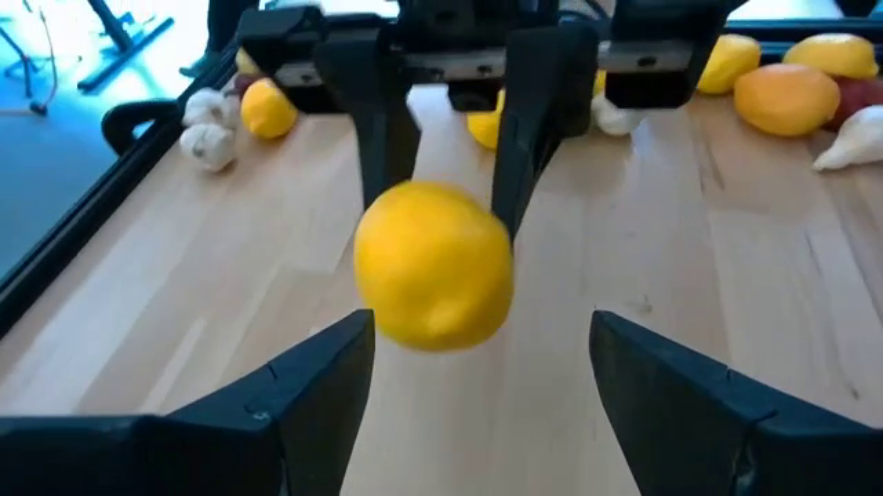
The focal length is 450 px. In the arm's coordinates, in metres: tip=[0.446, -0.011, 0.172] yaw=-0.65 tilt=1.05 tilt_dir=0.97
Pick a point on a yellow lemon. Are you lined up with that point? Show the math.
Yellow lemon: at (431, 245)
Where the gripper would land if it went straight down: (496, 495)
Error right in the image ≈ -0.013 m
Error up in the image ≈ 0.022 m
Image right, in the arm's axes = (cos(yaw), sin(yaw)) = (cos(-0.65), sin(-0.65)) = (0.796, -0.605)
Image up, in the arm's axes = (-sin(yaw), cos(yaw)) = (0.605, 0.796)
Move = error right · image right + error up · image up = -0.013 · (0.796, -0.605) + 0.022 · (0.605, 0.796) = (0.003, 0.025) m
Goal = tip + move = (0.446, -0.011) + (0.003, 0.025) = (0.449, 0.014) m
Length of the move = √(0.003² + 0.025²) = 0.025 m
Lined up (within 0.02 m)? 0.025 ≥ 0.02, so no
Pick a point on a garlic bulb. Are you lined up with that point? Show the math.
Garlic bulb: at (857, 149)
Where the gripper would land if it went straight down: (496, 495)
Error right in the image ≈ 0.309 m
Error up in the image ≈ 0.238 m
Image right, in the arm's axes = (cos(yaw), sin(yaw)) = (cos(-0.65), sin(-0.65)) = (0.796, -0.605)
Image up, in the arm's axes = (-sin(yaw), cos(yaw)) = (0.605, 0.796)
Move = error right · image right + error up · image up = 0.309 · (0.796, -0.605) + 0.238 · (0.605, 0.796) = (0.390, 0.003) m
Goal = tip + move = (0.446, -0.011) + (0.390, 0.003) = (0.836, -0.008) m
Length of the move = √(0.390² + 0.003²) = 0.390 m
Lined up (within 0.02 m)? 0.390 ≥ 0.02, so no
